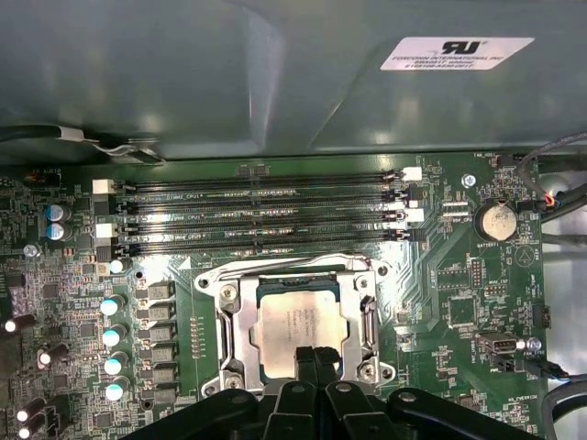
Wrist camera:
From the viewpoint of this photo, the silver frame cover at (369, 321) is 0.190 metres away.
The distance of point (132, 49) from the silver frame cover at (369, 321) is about 0.160 metres.
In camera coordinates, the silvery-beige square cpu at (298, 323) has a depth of 0.184 metres.
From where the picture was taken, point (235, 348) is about 0.183 metres away.
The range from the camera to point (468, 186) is 0.201 metres.
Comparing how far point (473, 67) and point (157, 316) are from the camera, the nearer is point (473, 67).
